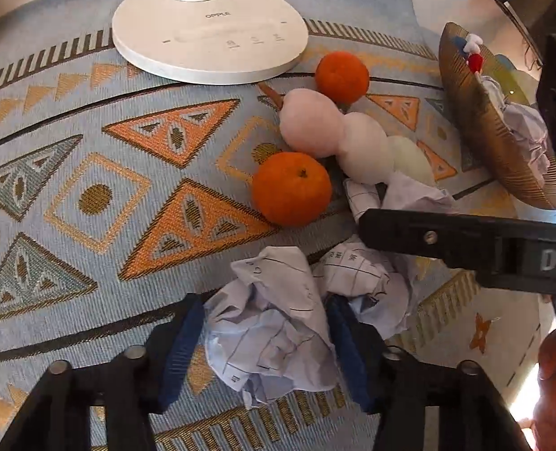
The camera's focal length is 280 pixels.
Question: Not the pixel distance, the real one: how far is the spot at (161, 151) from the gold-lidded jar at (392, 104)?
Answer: gold-lidded jar not visible

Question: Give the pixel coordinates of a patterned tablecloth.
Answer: (42, 198)

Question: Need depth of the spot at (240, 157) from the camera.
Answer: 0.153 m

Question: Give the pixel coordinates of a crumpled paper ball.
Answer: (273, 333)

